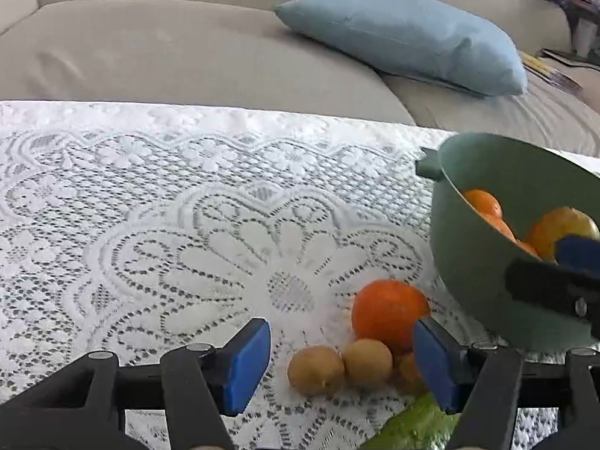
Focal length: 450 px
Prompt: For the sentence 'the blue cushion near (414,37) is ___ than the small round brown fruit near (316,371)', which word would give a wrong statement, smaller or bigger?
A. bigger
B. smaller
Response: B. smaller

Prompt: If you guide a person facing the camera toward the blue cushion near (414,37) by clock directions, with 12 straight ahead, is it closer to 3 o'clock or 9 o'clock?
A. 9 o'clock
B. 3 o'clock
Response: A. 9 o'clock

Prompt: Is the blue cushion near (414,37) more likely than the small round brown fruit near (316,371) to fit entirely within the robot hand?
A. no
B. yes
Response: A. no

